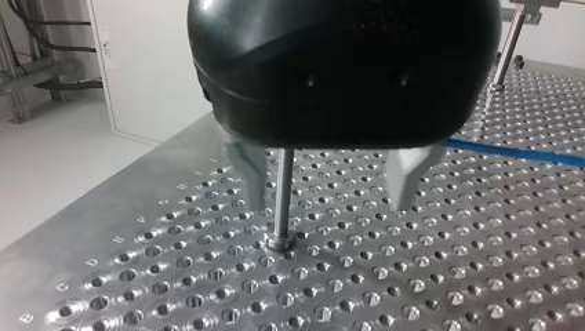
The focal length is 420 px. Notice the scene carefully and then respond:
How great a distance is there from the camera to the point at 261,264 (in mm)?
234

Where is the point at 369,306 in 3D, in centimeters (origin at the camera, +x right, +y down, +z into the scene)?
(3.7, 6.7, 21.3)

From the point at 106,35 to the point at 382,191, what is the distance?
1.496 metres

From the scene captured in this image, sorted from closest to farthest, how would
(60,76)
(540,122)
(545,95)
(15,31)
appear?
(540,122), (545,95), (15,31), (60,76)

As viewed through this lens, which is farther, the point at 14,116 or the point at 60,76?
the point at 60,76

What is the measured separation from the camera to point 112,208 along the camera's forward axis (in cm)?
26.3

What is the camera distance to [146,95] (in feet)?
5.137

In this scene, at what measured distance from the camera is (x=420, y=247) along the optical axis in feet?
0.829

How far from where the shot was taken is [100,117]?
1853 mm

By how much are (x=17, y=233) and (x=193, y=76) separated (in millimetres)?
717

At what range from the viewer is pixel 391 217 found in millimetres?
276

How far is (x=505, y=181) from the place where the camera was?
324 millimetres

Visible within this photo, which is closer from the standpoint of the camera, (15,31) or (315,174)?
(315,174)

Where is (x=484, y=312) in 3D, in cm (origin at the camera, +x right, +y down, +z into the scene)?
(9.6, 7.0, 21.5)

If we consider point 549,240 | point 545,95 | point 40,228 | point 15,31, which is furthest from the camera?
point 15,31

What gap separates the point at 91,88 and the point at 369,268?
2.027 meters

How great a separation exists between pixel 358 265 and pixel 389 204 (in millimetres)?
67

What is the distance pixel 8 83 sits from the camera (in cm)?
164.7

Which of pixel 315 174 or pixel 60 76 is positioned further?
pixel 60 76

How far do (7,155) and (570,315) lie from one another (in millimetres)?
1817

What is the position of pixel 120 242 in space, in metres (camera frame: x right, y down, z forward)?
(-0.100, 0.038, 0.239)

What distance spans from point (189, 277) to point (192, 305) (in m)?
0.019

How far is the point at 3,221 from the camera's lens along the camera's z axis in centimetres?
126.3
